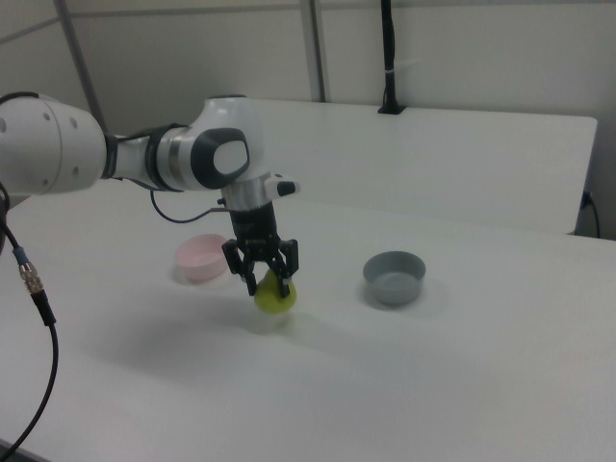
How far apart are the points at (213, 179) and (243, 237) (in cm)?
15.0
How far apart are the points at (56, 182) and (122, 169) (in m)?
0.206
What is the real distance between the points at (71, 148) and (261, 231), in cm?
37.8
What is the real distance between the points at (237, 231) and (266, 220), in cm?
5.3
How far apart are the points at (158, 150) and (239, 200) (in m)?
0.151
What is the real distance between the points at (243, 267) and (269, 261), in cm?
5.5
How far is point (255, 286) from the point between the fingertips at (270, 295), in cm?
3.5
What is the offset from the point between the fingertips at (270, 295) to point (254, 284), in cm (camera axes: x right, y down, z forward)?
-3.0, -1.8, 1.1
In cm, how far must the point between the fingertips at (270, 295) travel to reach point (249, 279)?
4.7
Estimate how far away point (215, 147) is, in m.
0.844
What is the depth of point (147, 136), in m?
0.904
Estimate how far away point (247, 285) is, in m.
1.048
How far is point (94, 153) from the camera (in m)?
0.685
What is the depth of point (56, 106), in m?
0.667
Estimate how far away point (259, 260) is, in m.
1.015
